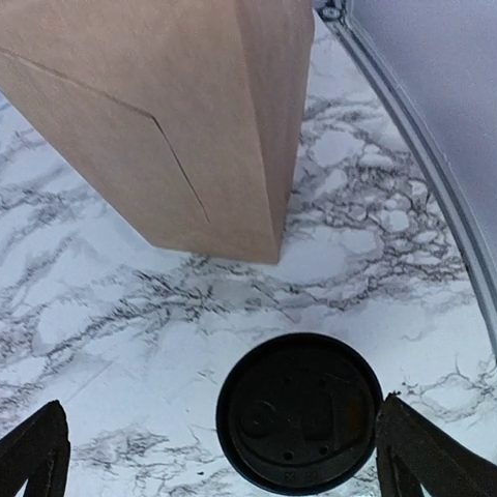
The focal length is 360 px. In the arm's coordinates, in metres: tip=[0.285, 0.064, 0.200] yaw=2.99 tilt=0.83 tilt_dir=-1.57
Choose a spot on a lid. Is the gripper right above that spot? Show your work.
Lid: pixel (300, 401)
Going straight down, the gripper lands at: (248, 405)
Error right in the picture ≈ 0.026 m
Error up in the picture ≈ 0.001 m
Picture right, in the arm's axes = (cos(yaw), sin(yaw)) = (cos(2.99), sin(2.99)) = (-0.989, 0.151)
Picture up, in the arm's axes = (-sin(yaw), cos(yaw)) = (-0.151, -0.989)
Move = error right · picture right + error up · picture up = 0.026 · (-0.989, 0.151) + 0.001 · (-0.151, -0.989) = (-0.026, 0.003) m
Target = tip + move = (0.285, 0.064) + (-0.026, 0.003) = (0.259, 0.067) m
Length of the move = √((-0.026)² + 0.003²) = 0.026 m
Lined up (within 0.02 m)? 0.026 ≥ 0.02, so no
